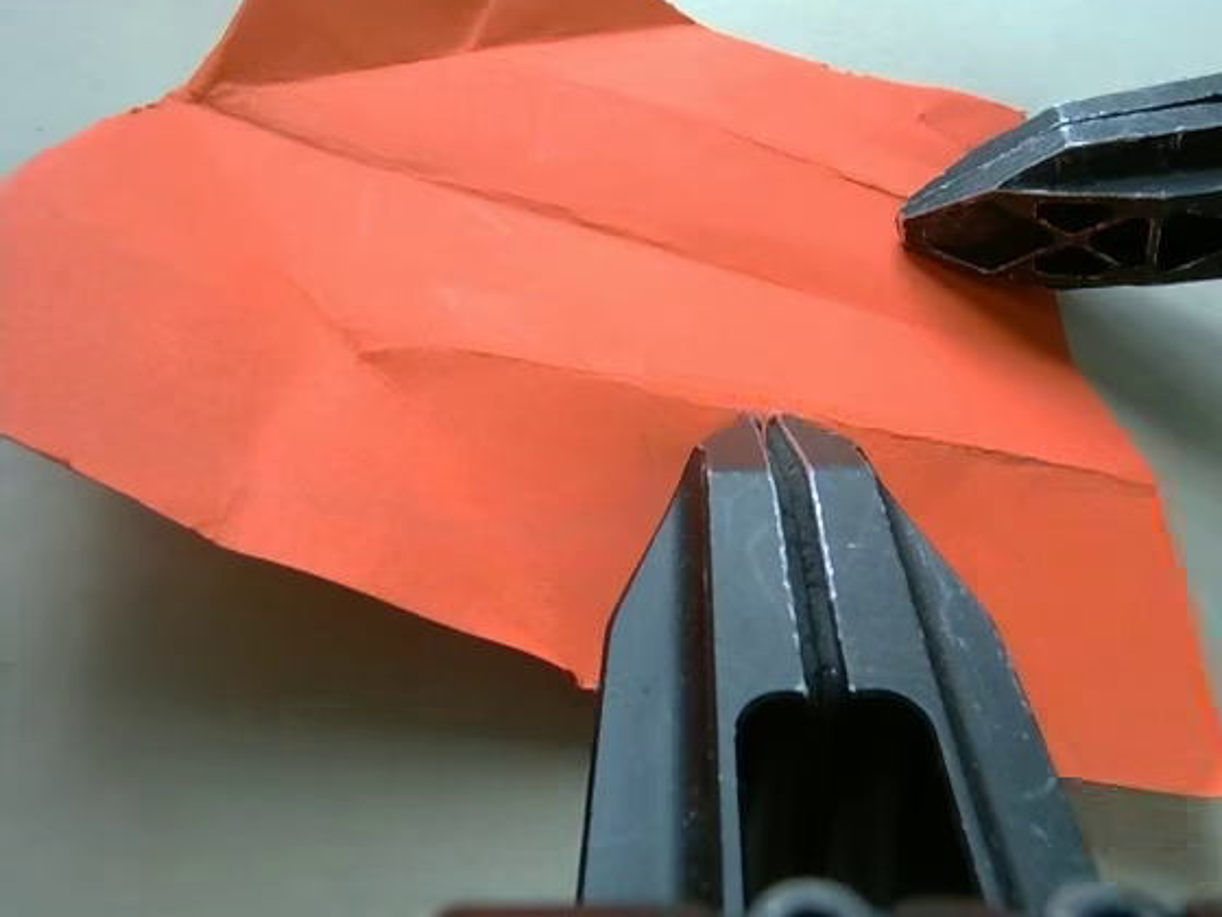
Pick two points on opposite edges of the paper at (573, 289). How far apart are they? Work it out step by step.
True size ≈ 14.8 cm
Edges: (120, 117), (1158, 512)
Size in pixels = √((1158 − 120)² + (512 − 117)²) = 1111 px
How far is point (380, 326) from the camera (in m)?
0.099
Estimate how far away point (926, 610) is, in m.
0.065
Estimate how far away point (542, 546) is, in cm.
9.1
